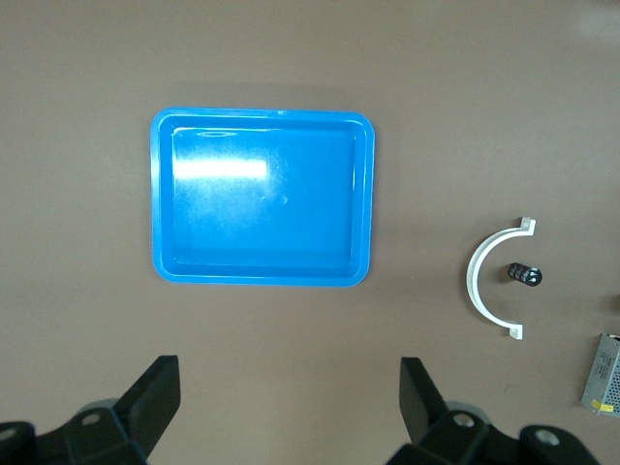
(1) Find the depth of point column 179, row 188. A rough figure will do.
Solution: about 59 cm
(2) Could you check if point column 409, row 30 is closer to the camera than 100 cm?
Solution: yes
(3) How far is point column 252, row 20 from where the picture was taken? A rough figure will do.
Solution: about 56 cm
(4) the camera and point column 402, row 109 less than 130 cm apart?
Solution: yes
